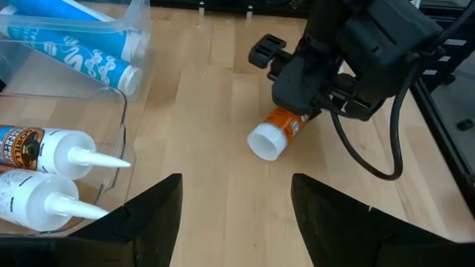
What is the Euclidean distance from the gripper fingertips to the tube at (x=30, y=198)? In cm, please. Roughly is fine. 20 cm
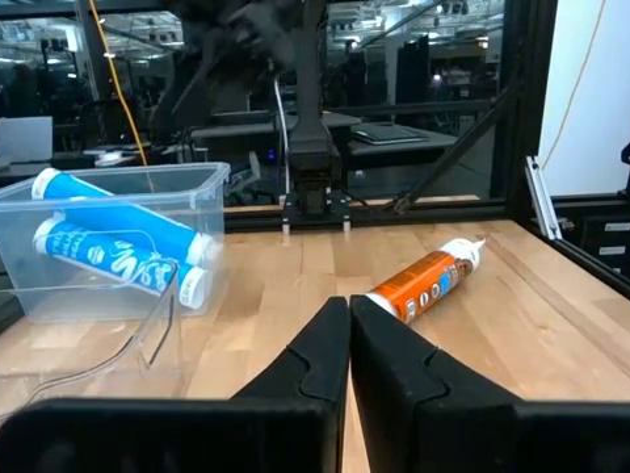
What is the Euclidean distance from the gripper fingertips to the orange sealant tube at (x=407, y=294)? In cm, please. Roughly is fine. 35 cm
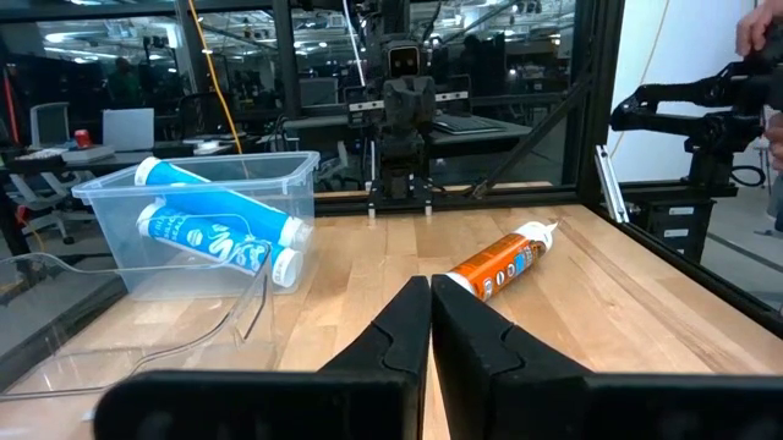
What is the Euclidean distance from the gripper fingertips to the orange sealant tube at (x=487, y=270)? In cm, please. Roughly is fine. 35 cm
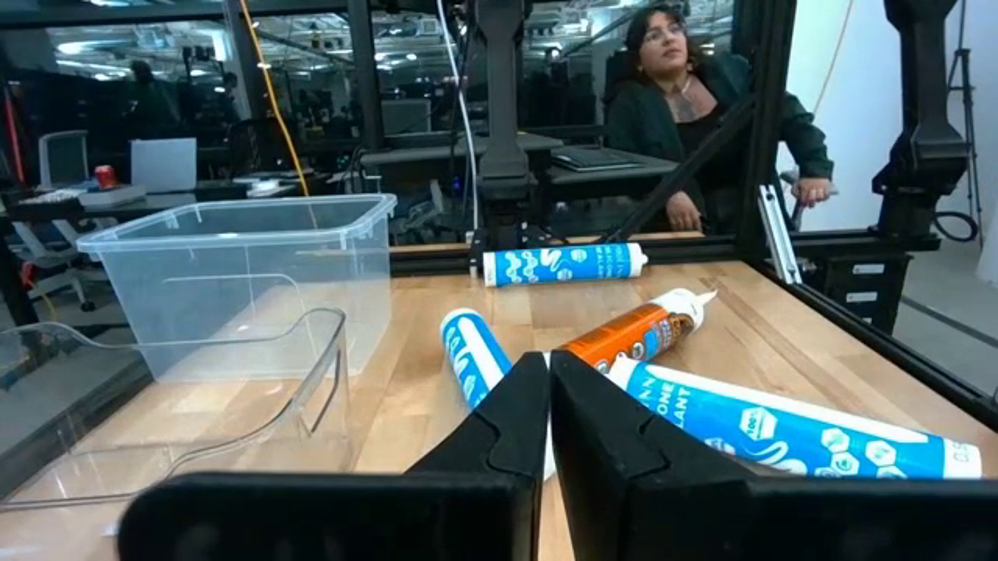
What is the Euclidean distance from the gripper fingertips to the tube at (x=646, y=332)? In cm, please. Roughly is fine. 38 cm
